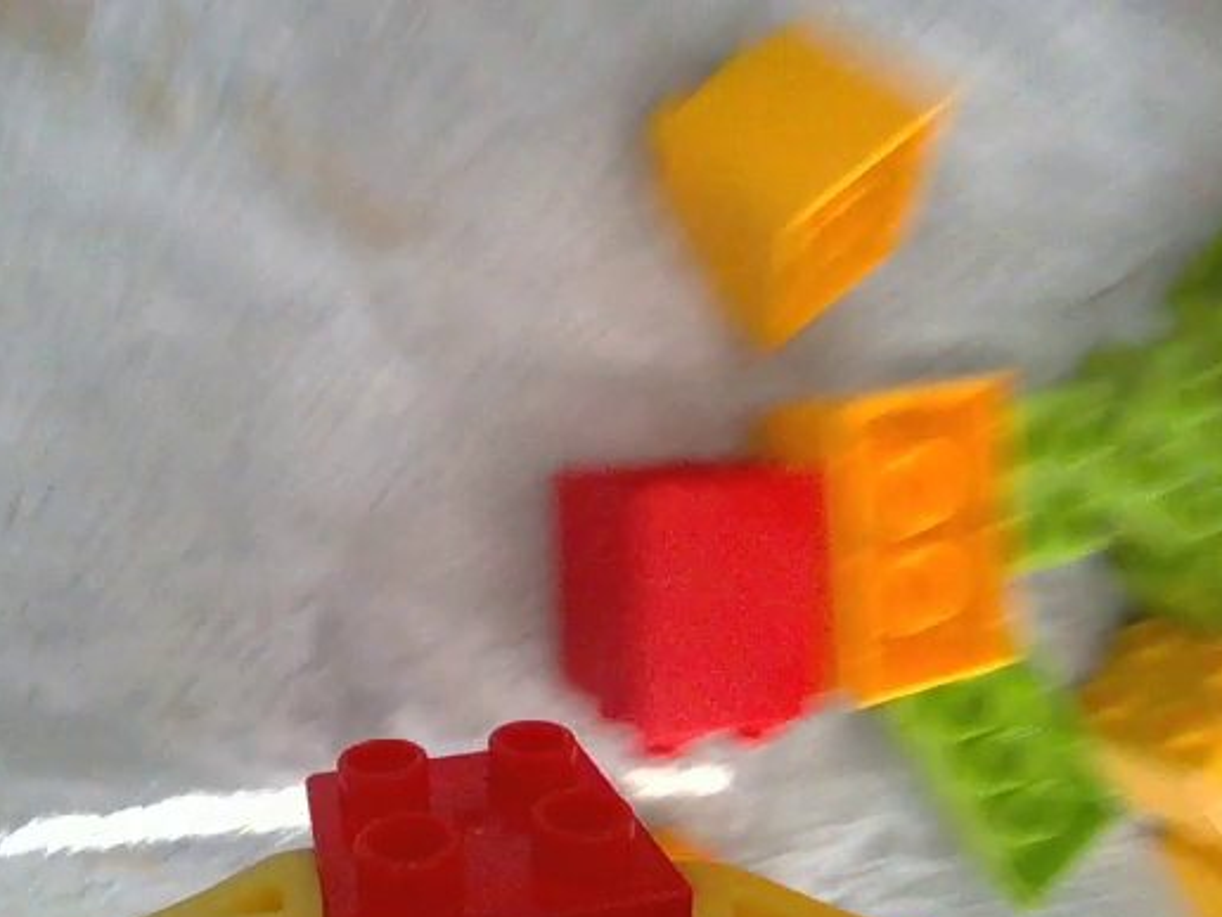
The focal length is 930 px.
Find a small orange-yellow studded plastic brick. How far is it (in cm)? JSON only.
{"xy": [792, 164], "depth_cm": 13.4}
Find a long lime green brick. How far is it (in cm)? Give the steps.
Position in the image: (995, 740)
Opposite edges: (945, 812), (1080, 725)
Size in pixels = sqrt((1080 - 945)^2 + (812 - 725)^2) = 161 px
True size ≈ 3.4 cm
Distance = focal length * true size / size in pixels = 930 * 3.4 / 161 = 19.6 cm
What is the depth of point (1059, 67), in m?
0.177
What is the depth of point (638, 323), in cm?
15.8
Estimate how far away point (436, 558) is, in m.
0.153
